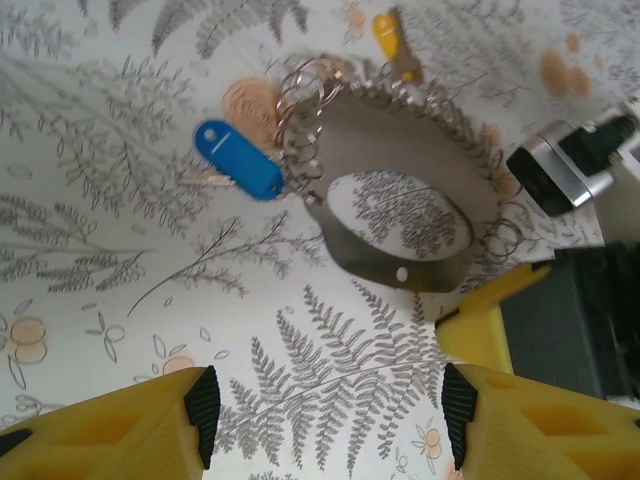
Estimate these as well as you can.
> In this image, how far are the gripper's fingertips from the blue-headed key? Report lengths in metres. Digits only.
0.13
